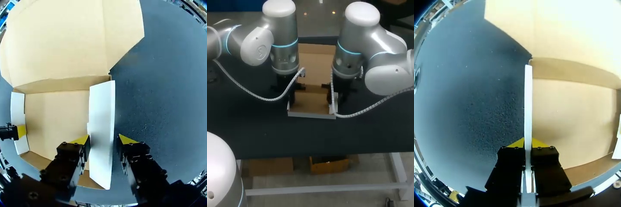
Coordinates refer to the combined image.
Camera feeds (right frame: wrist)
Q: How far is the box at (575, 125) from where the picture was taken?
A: Around 4.2in.
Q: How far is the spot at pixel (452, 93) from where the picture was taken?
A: Around 5.0in.
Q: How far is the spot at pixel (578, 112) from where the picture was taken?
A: Around 4.1in.
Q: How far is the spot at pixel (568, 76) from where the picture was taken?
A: Around 4.1in.
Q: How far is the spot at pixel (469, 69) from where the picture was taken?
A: Around 4.9in.
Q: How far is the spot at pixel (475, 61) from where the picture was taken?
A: Around 4.8in.
